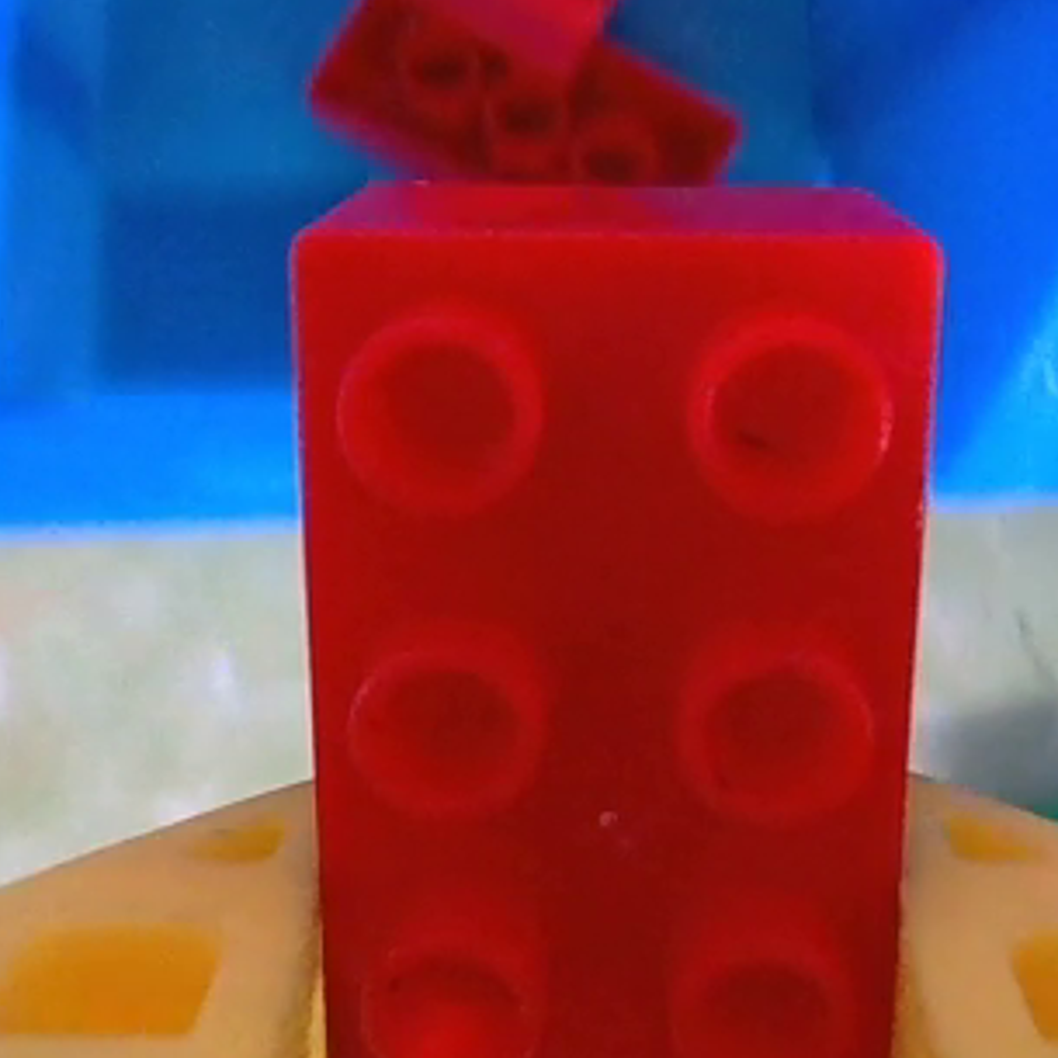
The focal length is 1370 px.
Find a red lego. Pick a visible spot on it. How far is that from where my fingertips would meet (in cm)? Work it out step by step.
Where the fingertips would meet: at (605, 765), depth ≈ 9.5 cm
Red lego: at (615, 424), depth ≈ 6.4 cm
Ahead = object depth - fingertip depth = 6.4 - 9.5 = -3.1 cm
Right of the fingertips ≈ 0.0 cm
Down from the fingertips ≈ -2.6 cm
Total distance = √(ahead² + right² + down²) = √((-3.1)² + 0.0² + (-2.6)²) = 4.0 cm
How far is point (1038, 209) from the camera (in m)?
0.159
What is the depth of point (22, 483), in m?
0.173
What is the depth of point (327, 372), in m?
0.063
